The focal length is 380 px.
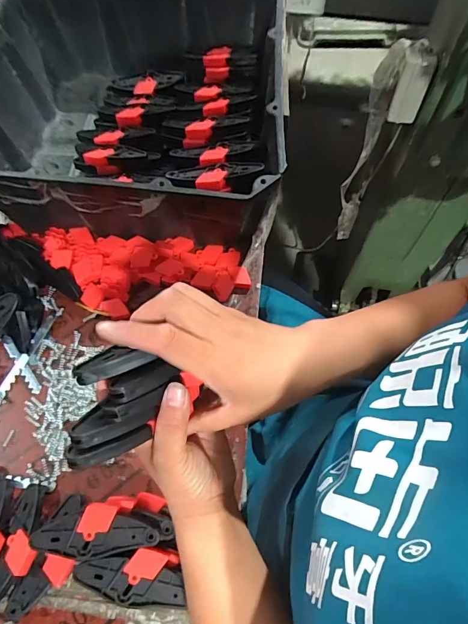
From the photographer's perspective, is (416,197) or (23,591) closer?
(23,591)

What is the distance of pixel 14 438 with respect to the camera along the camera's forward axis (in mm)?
465

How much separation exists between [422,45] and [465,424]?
683 mm

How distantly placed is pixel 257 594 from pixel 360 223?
34.64 inches

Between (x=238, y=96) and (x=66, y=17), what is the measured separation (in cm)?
37.5

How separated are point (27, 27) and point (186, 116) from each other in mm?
379

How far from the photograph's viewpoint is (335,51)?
7.397 feet

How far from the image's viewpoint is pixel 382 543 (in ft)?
0.507

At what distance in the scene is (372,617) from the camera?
0.435ft

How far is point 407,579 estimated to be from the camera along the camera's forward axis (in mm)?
131

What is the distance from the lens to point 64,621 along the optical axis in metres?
0.366

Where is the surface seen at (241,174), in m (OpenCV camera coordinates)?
(0.012, -0.172, 0.515)

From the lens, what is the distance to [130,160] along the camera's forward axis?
57.3cm

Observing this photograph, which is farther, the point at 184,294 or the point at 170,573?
the point at 170,573

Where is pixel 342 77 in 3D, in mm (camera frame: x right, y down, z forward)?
(579, -1209, 2138)

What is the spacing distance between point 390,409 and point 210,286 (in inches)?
15.18

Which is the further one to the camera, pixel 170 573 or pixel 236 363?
pixel 170 573

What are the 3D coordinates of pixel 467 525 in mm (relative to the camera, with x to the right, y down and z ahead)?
(95, 87, 139)

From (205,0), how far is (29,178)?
475 mm

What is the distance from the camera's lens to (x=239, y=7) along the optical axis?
2.333ft

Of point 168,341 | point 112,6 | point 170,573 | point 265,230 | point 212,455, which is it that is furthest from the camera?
point 112,6

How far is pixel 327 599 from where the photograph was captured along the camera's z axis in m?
0.152

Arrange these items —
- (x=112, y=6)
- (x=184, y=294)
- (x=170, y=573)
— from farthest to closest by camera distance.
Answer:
1. (x=112, y=6)
2. (x=170, y=573)
3. (x=184, y=294)
